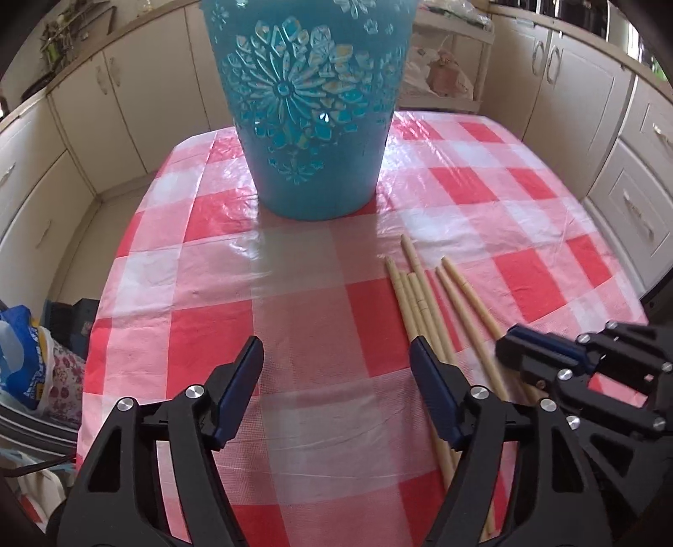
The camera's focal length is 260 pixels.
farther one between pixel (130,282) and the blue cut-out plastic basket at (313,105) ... Pixel (130,282).
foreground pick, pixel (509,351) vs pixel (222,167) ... Pixel (509,351).
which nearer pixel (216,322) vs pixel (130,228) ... Pixel (216,322).
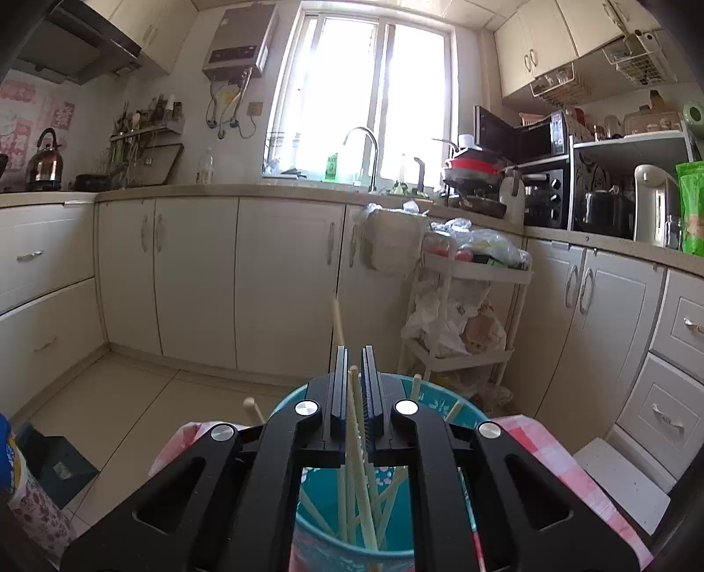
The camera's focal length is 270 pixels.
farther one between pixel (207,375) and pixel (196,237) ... Pixel (207,375).
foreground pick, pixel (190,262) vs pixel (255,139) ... Pixel (190,262).
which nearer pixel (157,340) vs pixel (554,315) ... Pixel (554,315).
